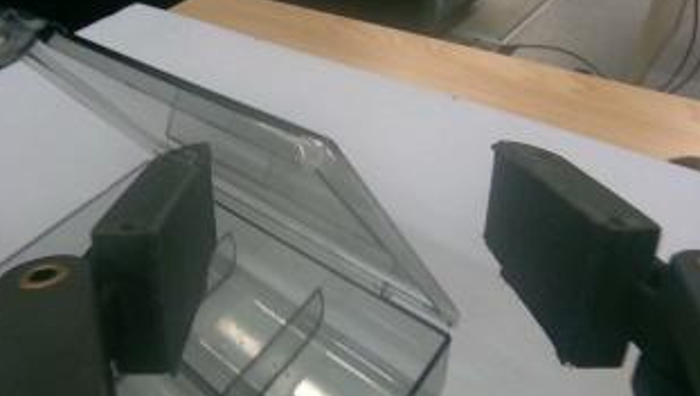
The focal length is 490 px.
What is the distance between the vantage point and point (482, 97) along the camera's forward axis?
15.03 inches

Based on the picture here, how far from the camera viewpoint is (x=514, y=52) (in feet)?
5.36

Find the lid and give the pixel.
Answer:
[235, 149]

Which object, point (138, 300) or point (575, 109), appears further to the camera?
point (575, 109)

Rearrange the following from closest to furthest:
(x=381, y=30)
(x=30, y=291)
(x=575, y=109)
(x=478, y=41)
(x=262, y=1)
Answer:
(x=30, y=291), (x=575, y=109), (x=381, y=30), (x=262, y=1), (x=478, y=41)

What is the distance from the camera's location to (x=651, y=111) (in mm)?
350

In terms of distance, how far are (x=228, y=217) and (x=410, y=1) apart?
4.656 feet

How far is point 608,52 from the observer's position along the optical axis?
5.178ft

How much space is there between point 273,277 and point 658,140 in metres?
0.26

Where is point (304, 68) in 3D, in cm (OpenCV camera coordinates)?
(-3.7, -10.6, 39.7)

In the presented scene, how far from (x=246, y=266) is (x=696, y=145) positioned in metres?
0.29

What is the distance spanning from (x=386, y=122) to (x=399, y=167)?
4.7 cm

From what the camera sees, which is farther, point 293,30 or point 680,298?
point 293,30

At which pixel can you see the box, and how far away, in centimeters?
(291, 361), 21.5 centimeters

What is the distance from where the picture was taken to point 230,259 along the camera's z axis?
249 mm

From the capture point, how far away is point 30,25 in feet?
0.53

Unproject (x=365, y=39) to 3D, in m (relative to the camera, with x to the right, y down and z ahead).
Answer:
(0.015, -0.152, 0.464)

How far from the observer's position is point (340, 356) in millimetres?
217

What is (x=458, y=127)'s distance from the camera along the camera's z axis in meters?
0.32
